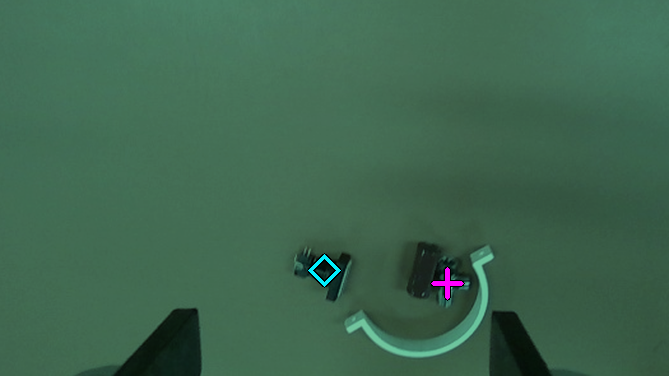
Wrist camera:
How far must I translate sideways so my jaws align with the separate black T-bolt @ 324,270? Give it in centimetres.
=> It's 5.1 centimetres left.
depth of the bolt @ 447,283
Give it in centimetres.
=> The camera is 58.9 centimetres from the bolt @ 447,283.
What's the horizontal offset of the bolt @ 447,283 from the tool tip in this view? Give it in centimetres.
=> Best guess: 9.5 centimetres right.
